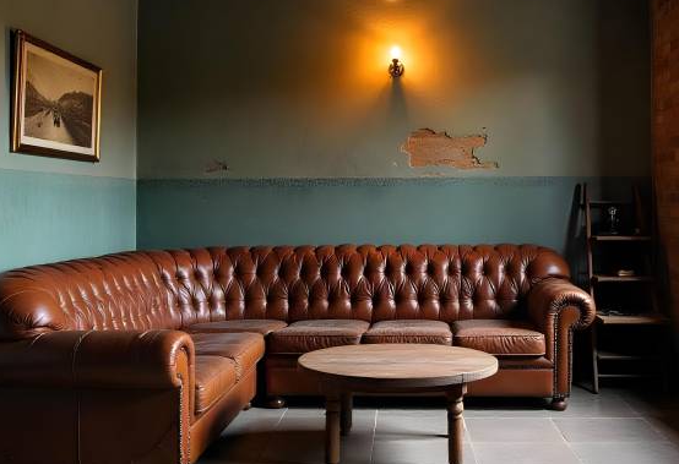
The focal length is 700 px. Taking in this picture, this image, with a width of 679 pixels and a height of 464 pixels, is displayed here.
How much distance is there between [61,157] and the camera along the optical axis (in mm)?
4319

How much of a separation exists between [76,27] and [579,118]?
142 inches

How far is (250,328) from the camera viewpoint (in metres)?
4.60

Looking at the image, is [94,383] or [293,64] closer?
[94,383]

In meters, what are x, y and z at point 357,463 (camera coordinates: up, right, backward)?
(-1.12, 0.09, -3.44)

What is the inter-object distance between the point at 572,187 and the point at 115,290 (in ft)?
11.0

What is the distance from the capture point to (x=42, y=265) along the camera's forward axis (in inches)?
155

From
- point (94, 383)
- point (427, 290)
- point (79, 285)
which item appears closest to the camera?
point (94, 383)

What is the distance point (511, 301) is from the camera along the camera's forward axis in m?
4.91

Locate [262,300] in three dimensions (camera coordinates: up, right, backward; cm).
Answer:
(-49, -54, -509)

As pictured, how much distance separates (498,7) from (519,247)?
1873 millimetres

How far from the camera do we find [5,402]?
3254mm

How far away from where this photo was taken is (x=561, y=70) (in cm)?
529

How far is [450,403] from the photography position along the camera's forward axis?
10.7ft

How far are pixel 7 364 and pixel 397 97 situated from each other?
11.0ft

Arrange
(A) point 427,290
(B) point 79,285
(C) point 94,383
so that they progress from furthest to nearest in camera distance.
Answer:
(A) point 427,290 > (B) point 79,285 > (C) point 94,383

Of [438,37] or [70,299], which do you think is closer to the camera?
[70,299]

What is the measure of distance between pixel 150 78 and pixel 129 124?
16.6 inches

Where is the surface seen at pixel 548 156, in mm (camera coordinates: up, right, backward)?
(583, 1604, -5305)

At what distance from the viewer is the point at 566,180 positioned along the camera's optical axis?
529 cm

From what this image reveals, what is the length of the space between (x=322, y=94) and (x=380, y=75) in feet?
1.56

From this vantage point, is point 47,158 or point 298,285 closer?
point 47,158

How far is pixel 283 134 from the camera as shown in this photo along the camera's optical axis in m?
5.52
